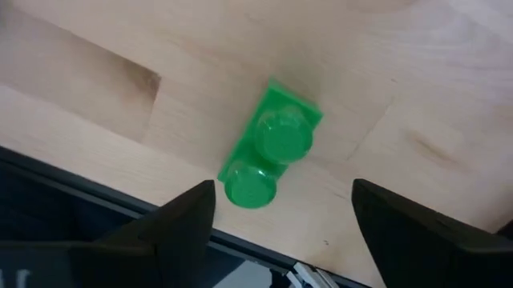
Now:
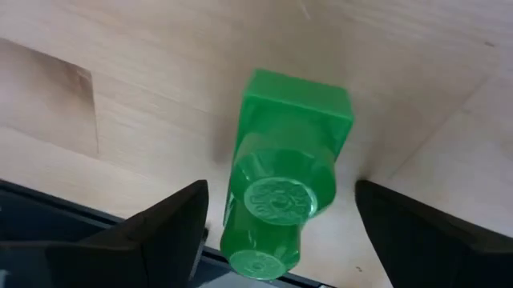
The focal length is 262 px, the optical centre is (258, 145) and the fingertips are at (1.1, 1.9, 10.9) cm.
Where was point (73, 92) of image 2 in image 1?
[143, 90]
